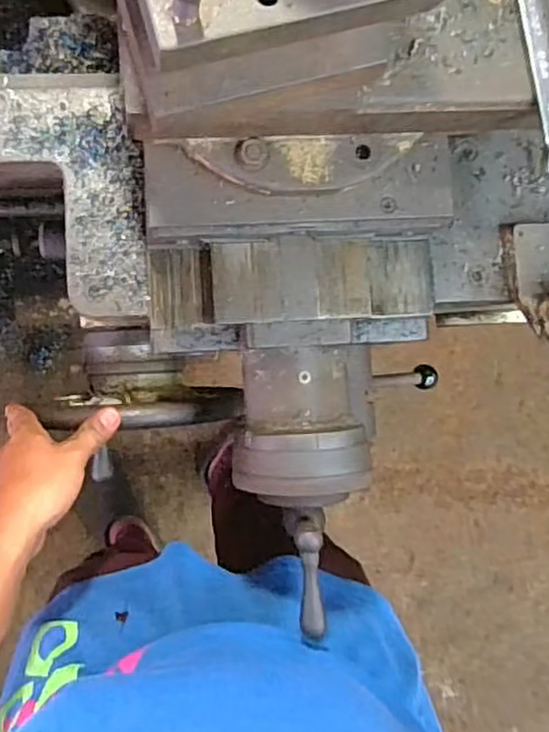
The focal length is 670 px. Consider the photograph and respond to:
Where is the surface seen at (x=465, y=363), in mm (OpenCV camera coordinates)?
(399, -19, 1513)

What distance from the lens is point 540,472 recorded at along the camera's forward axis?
153.9cm

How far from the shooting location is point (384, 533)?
4.939 ft

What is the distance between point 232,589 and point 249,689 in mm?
218

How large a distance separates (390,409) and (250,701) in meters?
1.125

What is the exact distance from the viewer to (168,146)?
0.445m

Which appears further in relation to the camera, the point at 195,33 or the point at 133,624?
the point at 133,624

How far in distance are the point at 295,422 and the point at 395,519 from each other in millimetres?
1070

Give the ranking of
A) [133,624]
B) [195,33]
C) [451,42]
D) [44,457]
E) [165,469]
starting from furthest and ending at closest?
[165,469], [133,624], [44,457], [451,42], [195,33]

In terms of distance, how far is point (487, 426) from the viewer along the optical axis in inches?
60.81

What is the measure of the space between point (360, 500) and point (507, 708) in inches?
20.36

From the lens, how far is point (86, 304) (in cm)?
48.7

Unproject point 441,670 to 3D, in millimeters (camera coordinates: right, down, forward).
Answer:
(334, 620, 1544)

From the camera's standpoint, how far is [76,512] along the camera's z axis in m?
1.379

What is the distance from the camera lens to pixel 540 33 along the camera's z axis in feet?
1.380

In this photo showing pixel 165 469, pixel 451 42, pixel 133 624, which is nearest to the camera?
pixel 451 42

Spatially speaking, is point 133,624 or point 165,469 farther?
point 165,469

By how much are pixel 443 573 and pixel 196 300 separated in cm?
120.7

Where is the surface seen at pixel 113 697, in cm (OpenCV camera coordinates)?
(-9.5, 18.6, 40.0)

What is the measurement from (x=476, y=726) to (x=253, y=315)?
4.516 feet

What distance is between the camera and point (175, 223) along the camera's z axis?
1.489 ft

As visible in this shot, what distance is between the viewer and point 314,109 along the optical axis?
0.397m
